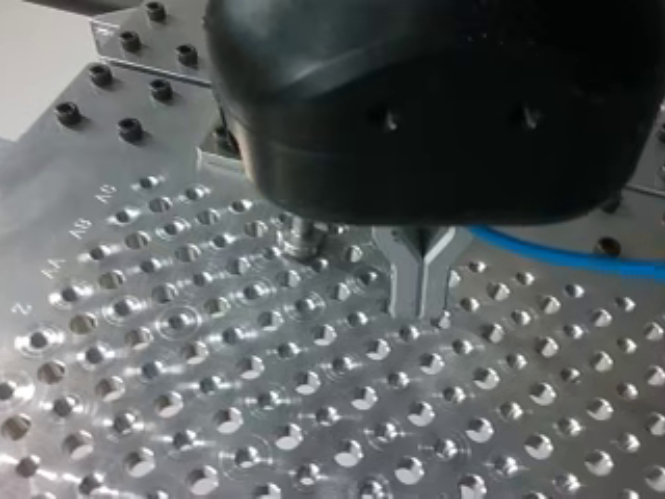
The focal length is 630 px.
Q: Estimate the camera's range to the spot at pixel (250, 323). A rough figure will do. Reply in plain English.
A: I'd say 9 inches.
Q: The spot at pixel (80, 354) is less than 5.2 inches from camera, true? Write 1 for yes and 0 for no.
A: 0
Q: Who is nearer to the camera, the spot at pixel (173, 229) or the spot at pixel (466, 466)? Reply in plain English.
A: It's the spot at pixel (466, 466).
